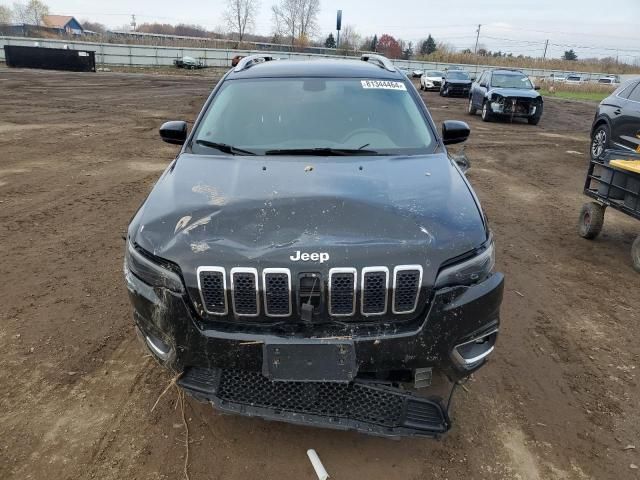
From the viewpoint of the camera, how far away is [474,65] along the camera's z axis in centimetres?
6253

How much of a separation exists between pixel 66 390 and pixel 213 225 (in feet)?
5.04

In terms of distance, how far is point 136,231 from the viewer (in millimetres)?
2752

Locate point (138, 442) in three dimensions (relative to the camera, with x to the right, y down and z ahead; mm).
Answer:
(-958, 1069, 2793)

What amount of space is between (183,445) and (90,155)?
28.5 ft

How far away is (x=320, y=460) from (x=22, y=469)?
4.83ft

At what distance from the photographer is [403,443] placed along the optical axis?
2.86 m

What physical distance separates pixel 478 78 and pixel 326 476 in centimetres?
2038

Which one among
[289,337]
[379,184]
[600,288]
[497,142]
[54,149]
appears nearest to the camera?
[289,337]

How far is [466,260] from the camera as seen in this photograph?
2570mm

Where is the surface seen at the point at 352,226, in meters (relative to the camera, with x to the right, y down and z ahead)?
(0.16, -0.07, 2.58)

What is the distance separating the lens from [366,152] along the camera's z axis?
3.63 metres

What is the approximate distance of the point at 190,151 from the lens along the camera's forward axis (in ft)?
12.1

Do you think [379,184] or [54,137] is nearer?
[379,184]

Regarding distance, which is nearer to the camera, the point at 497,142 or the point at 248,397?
the point at 248,397

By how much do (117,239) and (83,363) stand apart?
246cm

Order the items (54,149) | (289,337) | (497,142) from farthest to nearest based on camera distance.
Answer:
1. (497,142)
2. (54,149)
3. (289,337)

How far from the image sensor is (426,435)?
2.56m

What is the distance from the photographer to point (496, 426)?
2.99m

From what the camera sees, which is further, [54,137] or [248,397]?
[54,137]

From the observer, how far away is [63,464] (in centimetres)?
265

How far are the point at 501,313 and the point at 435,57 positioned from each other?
2840 inches

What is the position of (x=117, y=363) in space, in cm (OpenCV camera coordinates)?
(-134, 82, 349)
